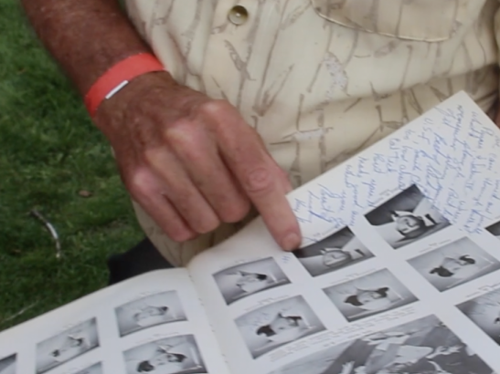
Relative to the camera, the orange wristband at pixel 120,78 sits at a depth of 85.4 cm.
